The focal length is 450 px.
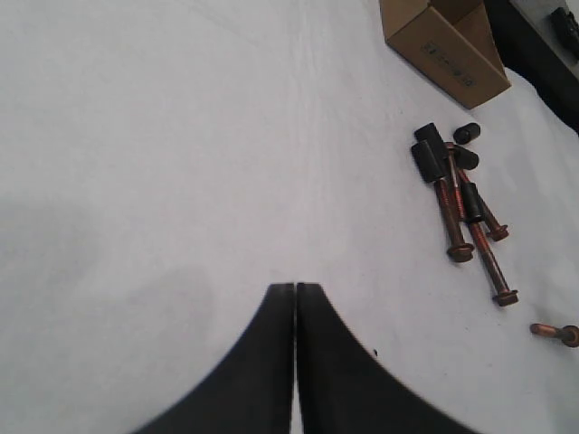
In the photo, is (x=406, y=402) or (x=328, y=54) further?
(x=328, y=54)

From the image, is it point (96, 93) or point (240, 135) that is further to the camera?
point (240, 135)

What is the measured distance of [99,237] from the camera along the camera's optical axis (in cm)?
17.6

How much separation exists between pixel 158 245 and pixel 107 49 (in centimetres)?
9.9

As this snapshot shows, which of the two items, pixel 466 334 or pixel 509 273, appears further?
pixel 509 273

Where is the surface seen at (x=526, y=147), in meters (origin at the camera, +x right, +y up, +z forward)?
(0.308, 0.065, 0.589)

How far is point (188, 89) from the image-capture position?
0.785 ft

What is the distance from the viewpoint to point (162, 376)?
6.71 inches

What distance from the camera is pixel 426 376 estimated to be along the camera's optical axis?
27.1cm

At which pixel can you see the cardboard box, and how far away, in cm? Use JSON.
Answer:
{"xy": [443, 59], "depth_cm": 43.9}

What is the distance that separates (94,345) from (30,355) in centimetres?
2.0

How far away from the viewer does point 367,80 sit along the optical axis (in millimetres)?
377

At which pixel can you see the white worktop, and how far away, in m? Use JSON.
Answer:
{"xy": [163, 136], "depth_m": 0.216}

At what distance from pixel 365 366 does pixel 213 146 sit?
0.175 metres

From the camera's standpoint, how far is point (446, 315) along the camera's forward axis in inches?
12.27

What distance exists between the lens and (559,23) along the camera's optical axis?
0.785m

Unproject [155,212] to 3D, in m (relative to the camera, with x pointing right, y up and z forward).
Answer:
(-0.059, -0.006, 0.196)

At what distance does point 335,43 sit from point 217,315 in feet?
0.832

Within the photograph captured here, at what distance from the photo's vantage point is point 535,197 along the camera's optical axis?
531mm
